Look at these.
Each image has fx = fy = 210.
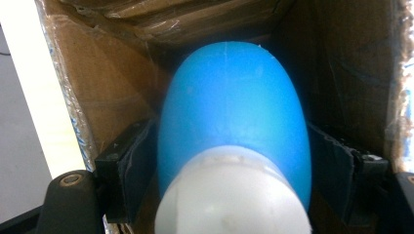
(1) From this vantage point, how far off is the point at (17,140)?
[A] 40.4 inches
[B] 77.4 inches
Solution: A
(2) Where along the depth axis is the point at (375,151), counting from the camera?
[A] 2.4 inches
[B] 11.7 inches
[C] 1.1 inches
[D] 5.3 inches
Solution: A
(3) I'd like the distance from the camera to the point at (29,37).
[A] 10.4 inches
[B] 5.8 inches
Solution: A
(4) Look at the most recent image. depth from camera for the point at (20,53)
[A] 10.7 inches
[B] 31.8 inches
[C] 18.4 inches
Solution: A
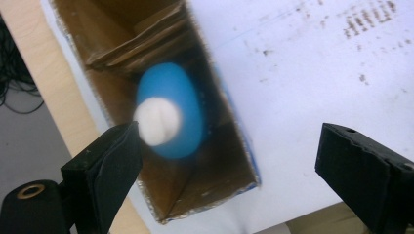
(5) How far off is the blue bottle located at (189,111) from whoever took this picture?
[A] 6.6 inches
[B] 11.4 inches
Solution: A
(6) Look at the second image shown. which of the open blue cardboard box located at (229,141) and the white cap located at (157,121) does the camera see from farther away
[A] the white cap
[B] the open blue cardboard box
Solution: B
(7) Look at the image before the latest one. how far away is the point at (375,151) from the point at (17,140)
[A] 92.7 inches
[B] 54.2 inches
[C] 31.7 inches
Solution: B
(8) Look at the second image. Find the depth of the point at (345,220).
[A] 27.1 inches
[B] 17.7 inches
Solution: B
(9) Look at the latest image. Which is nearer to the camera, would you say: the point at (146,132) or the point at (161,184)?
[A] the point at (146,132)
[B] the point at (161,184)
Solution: A
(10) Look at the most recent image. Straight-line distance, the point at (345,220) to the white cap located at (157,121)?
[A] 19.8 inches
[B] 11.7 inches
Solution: A
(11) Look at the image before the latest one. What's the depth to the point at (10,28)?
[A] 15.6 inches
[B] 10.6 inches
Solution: B
